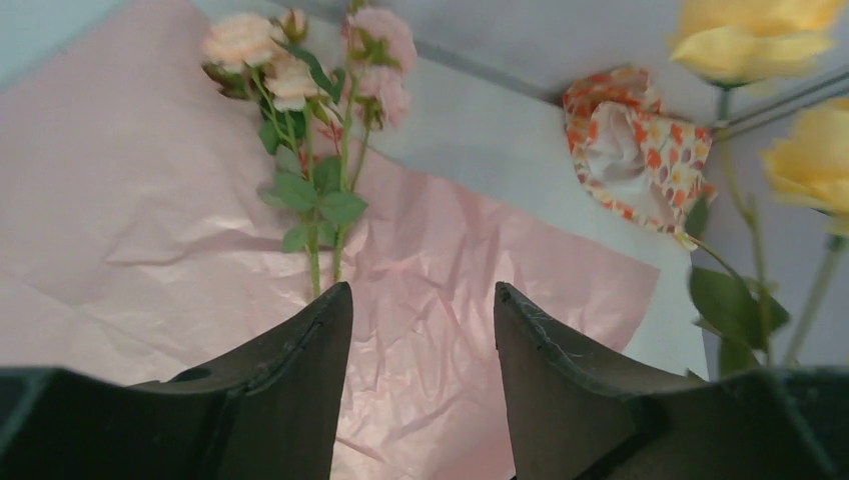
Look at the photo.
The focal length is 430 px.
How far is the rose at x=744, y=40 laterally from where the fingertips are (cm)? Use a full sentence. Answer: The lateral offset of the rose at x=744, y=40 from the gripper fingertips is 11.7 cm to the right.
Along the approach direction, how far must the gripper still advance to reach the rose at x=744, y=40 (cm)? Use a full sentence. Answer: In the gripper's forward direction, the gap from the tips to the rose at x=744, y=40 measures 7.2 cm.
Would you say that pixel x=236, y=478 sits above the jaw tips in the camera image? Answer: No.
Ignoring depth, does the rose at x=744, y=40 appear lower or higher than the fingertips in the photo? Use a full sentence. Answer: In the photo, the rose at x=744, y=40 appears higher than the fingertips.
